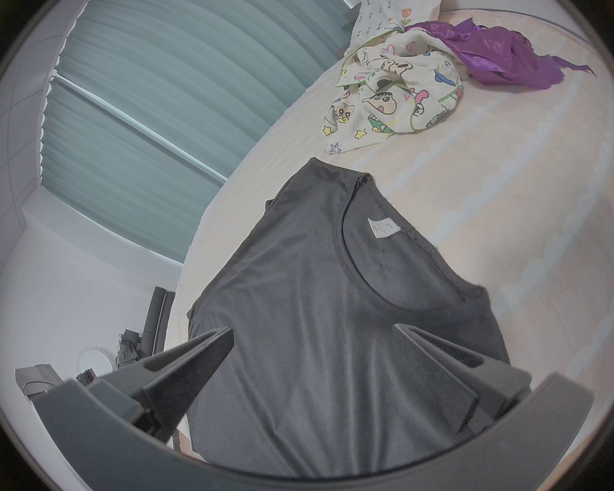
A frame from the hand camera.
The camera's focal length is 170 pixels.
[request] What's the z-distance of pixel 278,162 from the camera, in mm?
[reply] 495 millimetres
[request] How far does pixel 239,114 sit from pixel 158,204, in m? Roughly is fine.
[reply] 1.28 metres
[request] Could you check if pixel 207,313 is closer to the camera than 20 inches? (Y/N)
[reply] Y
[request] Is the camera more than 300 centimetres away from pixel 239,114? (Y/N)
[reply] N
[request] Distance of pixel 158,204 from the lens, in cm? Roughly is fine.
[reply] 151 centimetres
